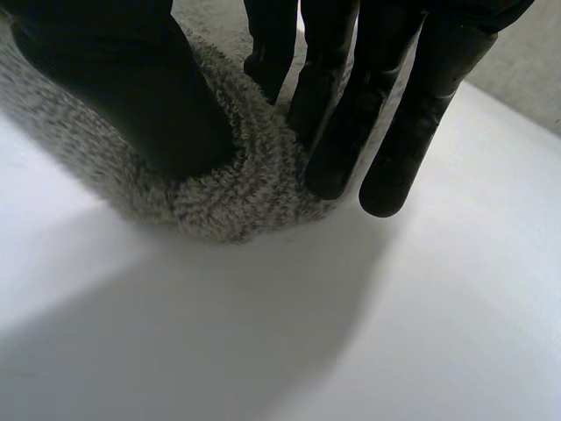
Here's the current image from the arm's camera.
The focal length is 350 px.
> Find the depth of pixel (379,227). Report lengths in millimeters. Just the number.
307
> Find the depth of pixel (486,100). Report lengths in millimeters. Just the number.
546
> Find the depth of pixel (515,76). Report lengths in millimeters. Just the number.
549
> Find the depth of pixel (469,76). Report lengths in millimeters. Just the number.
584
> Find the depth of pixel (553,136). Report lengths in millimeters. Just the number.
533
